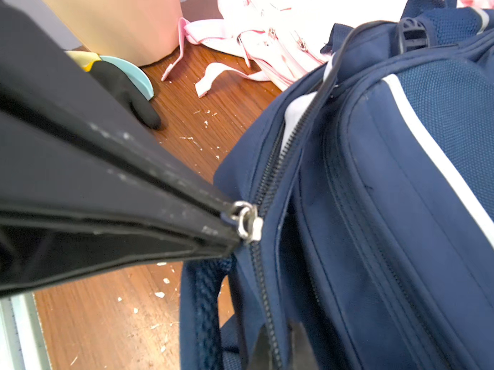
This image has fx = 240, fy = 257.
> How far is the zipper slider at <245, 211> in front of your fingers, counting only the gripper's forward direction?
Approx. 15 millimetres.
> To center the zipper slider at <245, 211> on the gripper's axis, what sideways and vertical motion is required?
Left 6 millimetres / up 43 millimetres.
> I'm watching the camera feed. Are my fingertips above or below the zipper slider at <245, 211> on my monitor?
Below.
